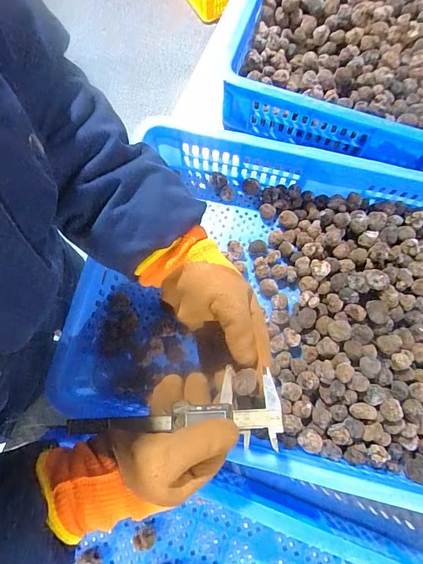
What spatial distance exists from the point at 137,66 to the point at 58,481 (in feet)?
6.220

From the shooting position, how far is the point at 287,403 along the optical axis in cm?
45.4

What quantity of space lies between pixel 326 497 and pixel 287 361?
0.184m

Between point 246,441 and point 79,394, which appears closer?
point 246,441

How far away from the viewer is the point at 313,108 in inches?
19.62

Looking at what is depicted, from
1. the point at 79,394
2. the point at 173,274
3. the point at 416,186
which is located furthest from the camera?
the point at 416,186

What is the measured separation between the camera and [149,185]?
1.031ft

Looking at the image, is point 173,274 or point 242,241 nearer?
point 173,274

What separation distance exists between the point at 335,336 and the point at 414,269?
14.6 centimetres

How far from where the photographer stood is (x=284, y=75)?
558 mm

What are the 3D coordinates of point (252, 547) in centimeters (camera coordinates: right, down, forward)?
(5.2, 33.7, 44.1)

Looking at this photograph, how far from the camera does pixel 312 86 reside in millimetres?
543

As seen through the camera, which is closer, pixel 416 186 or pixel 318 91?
pixel 416 186

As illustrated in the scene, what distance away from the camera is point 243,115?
22.43 inches

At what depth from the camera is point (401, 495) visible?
14.70 inches

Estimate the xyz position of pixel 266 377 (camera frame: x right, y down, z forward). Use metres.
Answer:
(0.051, 0.088, 0.323)

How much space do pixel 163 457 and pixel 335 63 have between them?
616mm

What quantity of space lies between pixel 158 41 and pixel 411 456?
1971 mm

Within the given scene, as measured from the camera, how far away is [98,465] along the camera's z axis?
281 millimetres

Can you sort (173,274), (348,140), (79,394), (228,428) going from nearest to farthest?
1. (228,428)
2. (173,274)
3. (79,394)
4. (348,140)

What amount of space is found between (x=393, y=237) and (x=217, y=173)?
0.280 meters

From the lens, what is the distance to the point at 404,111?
1.754ft

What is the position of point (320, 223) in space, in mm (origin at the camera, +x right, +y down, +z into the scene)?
(164, -89, 523)
